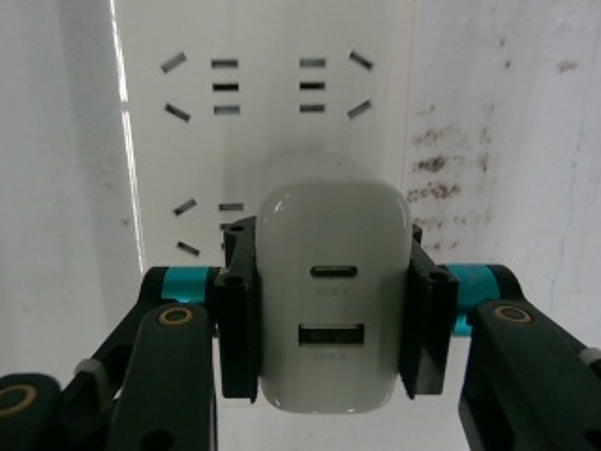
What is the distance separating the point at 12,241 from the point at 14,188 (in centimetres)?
2.1

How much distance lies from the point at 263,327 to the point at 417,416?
144 millimetres

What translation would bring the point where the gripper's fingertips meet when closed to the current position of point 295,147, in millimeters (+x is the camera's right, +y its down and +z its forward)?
(-3, -30, 12)

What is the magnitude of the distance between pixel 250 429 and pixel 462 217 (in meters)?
0.132

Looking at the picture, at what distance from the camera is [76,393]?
58 mm

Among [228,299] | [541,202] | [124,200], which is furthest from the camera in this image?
[541,202]

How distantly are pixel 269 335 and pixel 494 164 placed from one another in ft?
0.409

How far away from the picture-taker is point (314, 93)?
0.120 meters

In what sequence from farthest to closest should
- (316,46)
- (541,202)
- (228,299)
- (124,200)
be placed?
(541,202)
(124,200)
(316,46)
(228,299)

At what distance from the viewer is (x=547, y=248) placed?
180mm

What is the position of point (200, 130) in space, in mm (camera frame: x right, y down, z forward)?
(-30, -28, 119)

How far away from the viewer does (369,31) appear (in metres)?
0.118

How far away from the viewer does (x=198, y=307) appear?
0.237 ft

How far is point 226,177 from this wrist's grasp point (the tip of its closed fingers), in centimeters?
3.4

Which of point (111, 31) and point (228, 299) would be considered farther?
point (111, 31)

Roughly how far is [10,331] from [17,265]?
30mm

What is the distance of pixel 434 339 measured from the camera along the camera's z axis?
3.17 inches

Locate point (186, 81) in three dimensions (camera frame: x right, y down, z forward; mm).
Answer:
(-33, -41, 115)

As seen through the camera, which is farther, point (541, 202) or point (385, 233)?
point (541, 202)

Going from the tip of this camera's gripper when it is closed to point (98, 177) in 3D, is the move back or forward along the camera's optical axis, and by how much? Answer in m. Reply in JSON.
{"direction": "forward", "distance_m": 0.033}

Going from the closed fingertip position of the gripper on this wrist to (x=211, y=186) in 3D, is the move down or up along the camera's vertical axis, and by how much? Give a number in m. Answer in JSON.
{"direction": "up", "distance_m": 0.018}

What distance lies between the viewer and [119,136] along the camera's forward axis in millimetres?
142

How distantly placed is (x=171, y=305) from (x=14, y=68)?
0.382 ft

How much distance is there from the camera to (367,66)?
0.396ft

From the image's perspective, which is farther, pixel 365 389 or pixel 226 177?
pixel 226 177

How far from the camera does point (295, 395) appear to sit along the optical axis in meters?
0.087

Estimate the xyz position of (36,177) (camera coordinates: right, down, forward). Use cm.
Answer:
(-9.6, -1.7, 14.2)
